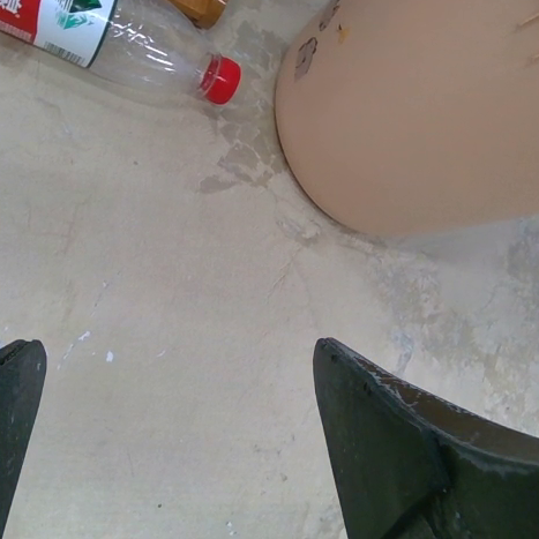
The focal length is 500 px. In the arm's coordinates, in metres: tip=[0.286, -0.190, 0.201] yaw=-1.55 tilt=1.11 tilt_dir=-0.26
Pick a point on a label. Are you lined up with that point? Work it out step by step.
Label: pixel (53, 14)
Where the gripper would land, going straight down: (42, 356)
Error right in the picture ~ -0.018 m (as if seen from straight overhead; perspective puts the point's pixel right of the landing spot)
Error up in the picture ~ 0.195 m
Picture right, in the arm's axes = (cos(yaw), sin(yaw)) = (cos(-1.55), sin(-1.55)) = (0.021, -1.000)
Picture up, in the arm's axes = (-sin(yaw), cos(yaw)) = (1.000, 0.021)
Move = error right * picture right + error up * picture up = -0.018 * (0.021, -1.000) + 0.195 * (1.000, 0.021) = (0.195, 0.022) m
New position = tip + move = (0.286, -0.190) + (0.195, 0.022) = (0.481, -0.168) m
Length of the move = sqrt(0.195**2 + 0.022**2) = 0.196 m
Lined up (within 0.02 m)? 0.196 >= 0.02, so no
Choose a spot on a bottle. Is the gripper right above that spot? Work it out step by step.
Bottle: pixel (111, 28)
Where the gripper would land, going straight down: (42, 356)
Error right in the picture ~ 0.016 m
Error up in the picture ~ 0.198 m
Picture right, in the arm's axes = (cos(yaw), sin(yaw)) = (cos(-1.55), sin(-1.55)) = (0.021, -1.000)
Picture up, in the arm's axes = (-sin(yaw), cos(yaw)) = (1.000, 0.021)
Move = error right * picture right + error up * picture up = 0.016 * (0.021, -1.000) + 0.198 * (1.000, 0.021) = (0.198, -0.012) m
New position = tip + move = (0.286, -0.190) + (0.198, -0.012) = (0.484, -0.202) m
Length of the move = sqrt(0.198**2 + (-0.012)**2) = 0.198 m
Lined up (within 0.02 m)? 0.198 >= 0.02, so no
